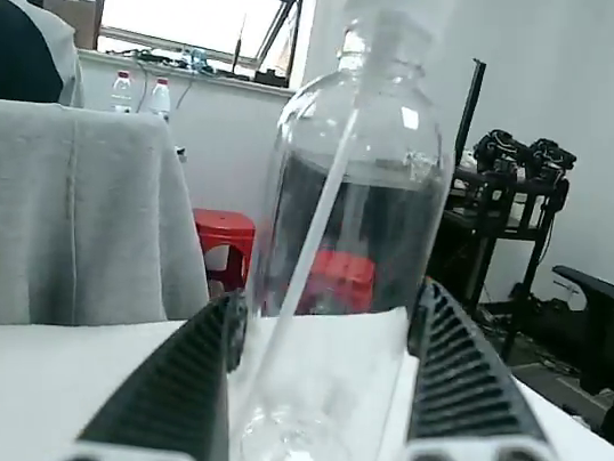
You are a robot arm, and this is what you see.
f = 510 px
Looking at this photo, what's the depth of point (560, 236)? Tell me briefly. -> Roughly 2.32 meters from the viewpoint.
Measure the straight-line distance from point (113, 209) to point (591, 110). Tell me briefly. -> About 2.32 meters, straight-line.
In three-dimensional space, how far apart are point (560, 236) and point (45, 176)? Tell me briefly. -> Close to 2.31 meters.
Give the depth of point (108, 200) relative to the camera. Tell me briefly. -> Maybe 0.51 meters.
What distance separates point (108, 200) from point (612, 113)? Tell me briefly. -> 2.30 meters or so.
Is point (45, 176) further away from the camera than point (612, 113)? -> no
